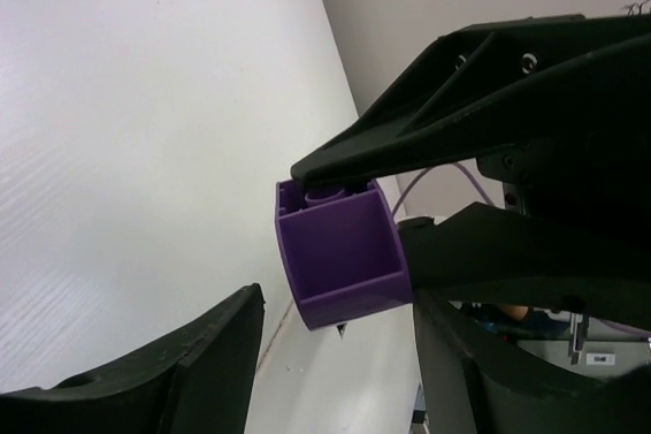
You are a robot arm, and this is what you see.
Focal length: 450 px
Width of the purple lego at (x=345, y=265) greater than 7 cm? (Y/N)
N
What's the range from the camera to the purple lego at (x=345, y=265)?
126 mm
